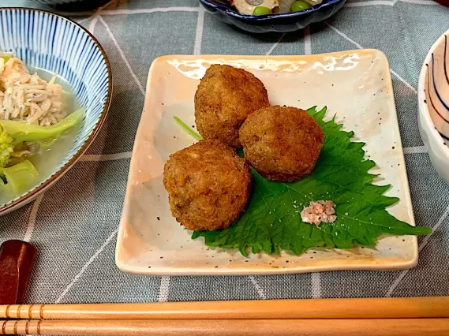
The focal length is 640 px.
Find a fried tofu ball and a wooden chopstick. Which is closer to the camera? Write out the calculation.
Fried tofu ball: pixel (207, 185), depth ≈ 22.1 cm
Wooden chopstick: pixel (305, 327), depth ≈ 20.0 cm
Compare the depths: 20.0 < 22.1
Closer: wooden chopstick
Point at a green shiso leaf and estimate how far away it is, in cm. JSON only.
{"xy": [322, 183], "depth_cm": 24.2}
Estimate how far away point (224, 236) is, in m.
0.227
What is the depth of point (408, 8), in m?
0.315
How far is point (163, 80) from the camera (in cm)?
27.5
